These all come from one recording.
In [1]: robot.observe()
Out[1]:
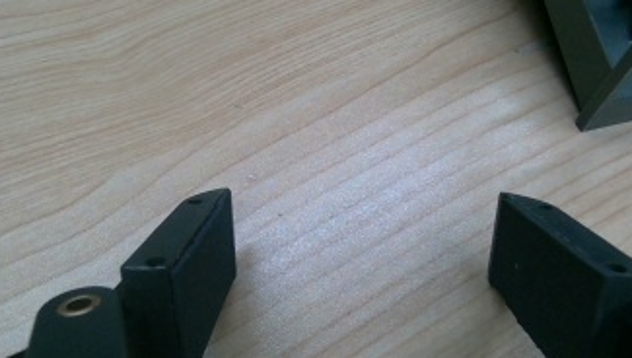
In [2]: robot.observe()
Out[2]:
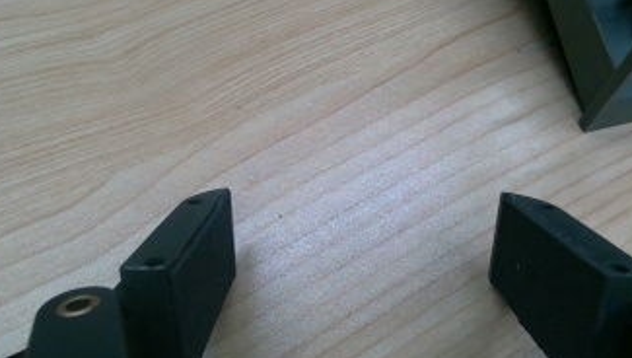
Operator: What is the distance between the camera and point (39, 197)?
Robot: 4.6 in
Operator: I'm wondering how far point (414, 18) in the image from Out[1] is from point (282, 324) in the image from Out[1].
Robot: 4.7 in
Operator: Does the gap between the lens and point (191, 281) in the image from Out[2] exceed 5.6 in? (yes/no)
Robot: No
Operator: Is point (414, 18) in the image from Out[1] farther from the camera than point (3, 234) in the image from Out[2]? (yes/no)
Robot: Yes
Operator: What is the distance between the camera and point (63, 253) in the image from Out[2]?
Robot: 4.2 in
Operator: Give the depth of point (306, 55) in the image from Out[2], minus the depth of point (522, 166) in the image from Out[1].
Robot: 0.9 in
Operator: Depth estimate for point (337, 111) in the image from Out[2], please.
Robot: 5.2 in
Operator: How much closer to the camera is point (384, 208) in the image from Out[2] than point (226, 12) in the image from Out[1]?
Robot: 1.7 in
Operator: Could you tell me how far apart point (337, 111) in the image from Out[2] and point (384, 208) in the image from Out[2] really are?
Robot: 1.4 in
